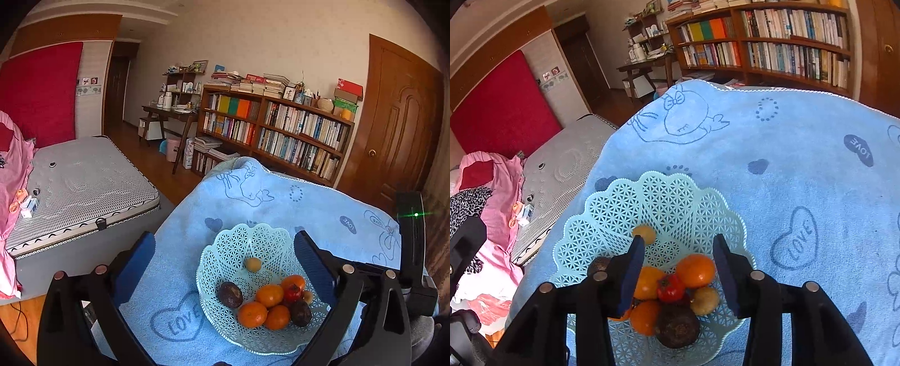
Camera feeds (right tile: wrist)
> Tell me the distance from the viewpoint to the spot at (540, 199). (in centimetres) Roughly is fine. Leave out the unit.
108
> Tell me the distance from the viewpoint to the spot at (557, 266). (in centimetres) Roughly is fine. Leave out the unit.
18
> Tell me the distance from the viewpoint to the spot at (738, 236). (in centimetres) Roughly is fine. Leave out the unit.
16
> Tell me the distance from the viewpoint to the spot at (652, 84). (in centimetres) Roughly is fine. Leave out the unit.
284
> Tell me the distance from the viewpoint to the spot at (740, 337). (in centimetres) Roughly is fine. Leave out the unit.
13
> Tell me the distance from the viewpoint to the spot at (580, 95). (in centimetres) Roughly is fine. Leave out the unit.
297
